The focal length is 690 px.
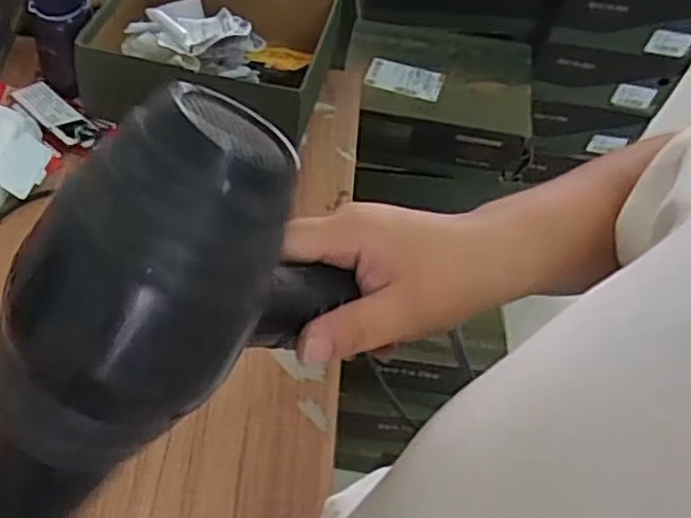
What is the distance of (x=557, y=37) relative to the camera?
1.338 m

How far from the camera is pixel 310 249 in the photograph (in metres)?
0.316

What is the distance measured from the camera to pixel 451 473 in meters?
0.255

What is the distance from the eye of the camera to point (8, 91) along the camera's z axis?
901 millimetres

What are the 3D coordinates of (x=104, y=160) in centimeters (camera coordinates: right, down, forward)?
(-7.8, -3.2, 20.8)

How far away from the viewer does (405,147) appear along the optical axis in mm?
1247

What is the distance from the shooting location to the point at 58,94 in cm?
95.6

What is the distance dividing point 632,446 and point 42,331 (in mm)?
182

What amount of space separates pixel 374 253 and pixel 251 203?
0.114 metres

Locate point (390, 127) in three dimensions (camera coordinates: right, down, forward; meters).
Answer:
(0.064, -0.231, 1.223)

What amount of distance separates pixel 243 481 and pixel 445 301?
1.390ft

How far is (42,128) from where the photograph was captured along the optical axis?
88.4 cm

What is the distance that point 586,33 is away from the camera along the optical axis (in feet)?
4.371

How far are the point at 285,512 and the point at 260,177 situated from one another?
539 millimetres

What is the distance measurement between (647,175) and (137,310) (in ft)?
0.914

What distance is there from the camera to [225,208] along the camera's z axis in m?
0.208

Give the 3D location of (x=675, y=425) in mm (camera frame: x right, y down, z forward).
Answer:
(89, 46, 225)
